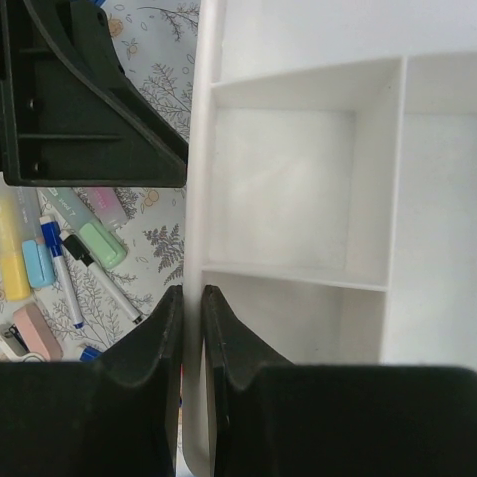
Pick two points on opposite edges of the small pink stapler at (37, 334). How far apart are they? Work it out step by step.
Real span ≈ 2.5 cm
Edge pixels: (25, 342), (49, 328)
Span in pixels = √((49 − 25)² + (342 − 328)²) = 28 px
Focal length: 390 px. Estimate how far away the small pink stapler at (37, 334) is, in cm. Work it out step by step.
Distance = focal length × real span / span in pixels = 390 × 2.5 / 28 = 34.8 cm
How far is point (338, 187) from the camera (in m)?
0.153
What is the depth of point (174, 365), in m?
0.075
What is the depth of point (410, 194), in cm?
15.4
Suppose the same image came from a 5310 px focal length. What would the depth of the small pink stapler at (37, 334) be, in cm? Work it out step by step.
Distance = focal length × real span / span in pixels = 5310 × 2.5 / 28 = 474.1 cm
